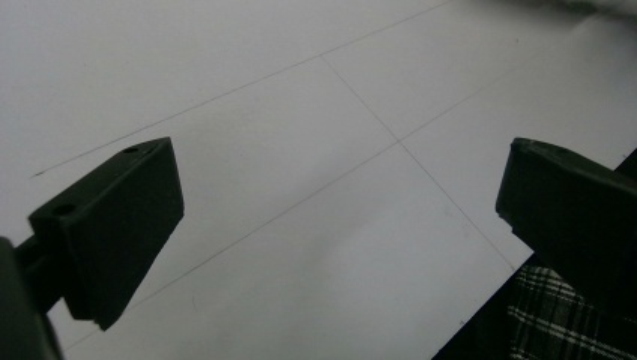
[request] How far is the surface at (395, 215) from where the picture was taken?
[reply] 20.1 cm
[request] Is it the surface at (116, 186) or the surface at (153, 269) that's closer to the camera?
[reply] The surface at (116, 186)
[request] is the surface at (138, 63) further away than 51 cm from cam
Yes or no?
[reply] No
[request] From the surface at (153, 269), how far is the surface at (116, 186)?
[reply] 11.8 cm
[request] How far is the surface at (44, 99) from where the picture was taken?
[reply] 19.9 cm
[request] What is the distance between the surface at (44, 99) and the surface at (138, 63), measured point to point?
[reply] 5.9 cm
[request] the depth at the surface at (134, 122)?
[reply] 20.2 cm
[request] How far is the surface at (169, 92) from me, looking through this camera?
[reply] 21.6 cm
